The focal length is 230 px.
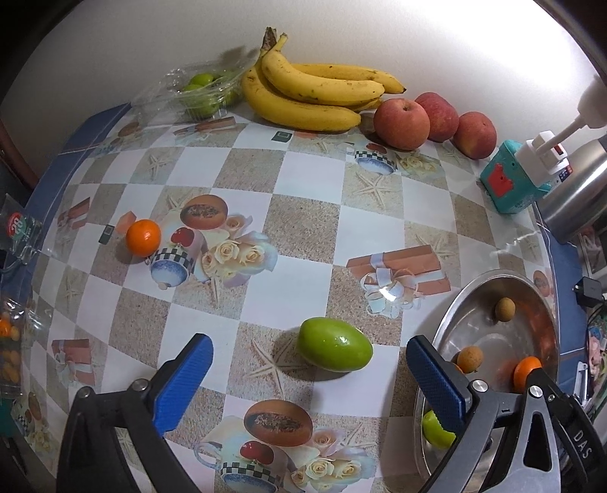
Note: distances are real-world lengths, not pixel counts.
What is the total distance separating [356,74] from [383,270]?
25.4 centimetres

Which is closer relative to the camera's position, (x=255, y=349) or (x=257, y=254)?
(x=255, y=349)

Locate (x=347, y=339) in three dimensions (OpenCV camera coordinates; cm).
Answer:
(2.6, 4.7, 14.3)

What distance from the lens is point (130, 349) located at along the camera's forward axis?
6.14 inches

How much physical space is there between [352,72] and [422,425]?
385 millimetres

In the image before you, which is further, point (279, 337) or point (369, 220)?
point (369, 220)

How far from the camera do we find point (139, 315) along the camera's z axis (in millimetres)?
168

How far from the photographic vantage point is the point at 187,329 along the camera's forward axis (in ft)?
0.554

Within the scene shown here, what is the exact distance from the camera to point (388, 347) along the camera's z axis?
173 mm

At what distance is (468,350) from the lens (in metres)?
0.156

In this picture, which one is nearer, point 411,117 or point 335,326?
point 335,326

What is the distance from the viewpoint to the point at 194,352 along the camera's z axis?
8.9 centimetres

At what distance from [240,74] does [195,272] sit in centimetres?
27.0

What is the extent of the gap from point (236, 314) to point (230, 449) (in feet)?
0.373

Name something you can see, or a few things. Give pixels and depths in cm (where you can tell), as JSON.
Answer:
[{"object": "green fruit", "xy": [436, 425]}, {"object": "oval green mango", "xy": [334, 350], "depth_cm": 14.0}]

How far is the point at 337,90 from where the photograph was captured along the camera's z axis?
210 millimetres

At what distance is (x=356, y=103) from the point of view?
226 millimetres

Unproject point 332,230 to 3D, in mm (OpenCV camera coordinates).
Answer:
(22, -33, 205)
